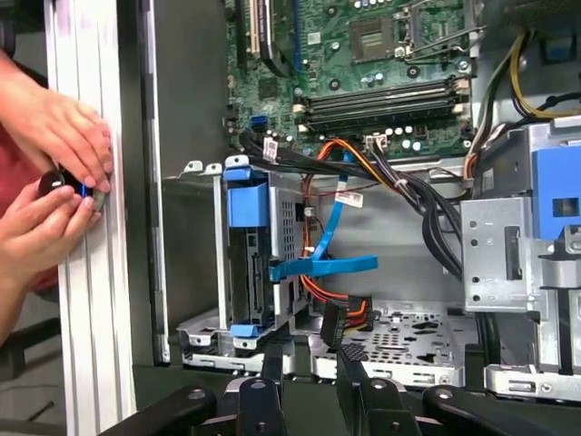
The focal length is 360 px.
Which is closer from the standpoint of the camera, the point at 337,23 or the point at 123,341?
the point at 337,23

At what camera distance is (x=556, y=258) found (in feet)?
0.596

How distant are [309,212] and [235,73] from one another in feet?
0.645

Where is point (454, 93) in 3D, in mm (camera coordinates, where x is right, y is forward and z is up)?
(149, 321, 116)

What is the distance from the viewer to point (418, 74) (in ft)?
1.110

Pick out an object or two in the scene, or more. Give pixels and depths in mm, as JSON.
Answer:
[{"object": "drive cage", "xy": [219, 263], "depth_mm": 253}, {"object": "small white tag", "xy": [269, 145], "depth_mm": 309}, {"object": "green motherboard", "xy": [380, 54], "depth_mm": 348}]

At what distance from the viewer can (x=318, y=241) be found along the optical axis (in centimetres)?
35.0

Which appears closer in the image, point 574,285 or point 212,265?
point 574,285

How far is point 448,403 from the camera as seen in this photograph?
0.104 metres

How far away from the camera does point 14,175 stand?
598mm

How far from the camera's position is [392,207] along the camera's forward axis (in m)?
0.366

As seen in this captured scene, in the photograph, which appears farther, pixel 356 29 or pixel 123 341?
pixel 123 341

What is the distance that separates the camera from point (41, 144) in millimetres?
445

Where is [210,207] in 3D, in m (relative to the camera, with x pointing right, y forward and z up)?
(-0.079, 0.366, 0.015)

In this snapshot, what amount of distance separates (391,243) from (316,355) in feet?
0.591

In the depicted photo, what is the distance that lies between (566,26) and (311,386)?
0.354 metres

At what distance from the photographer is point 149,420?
94 mm

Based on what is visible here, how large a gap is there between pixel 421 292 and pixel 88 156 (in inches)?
16.80
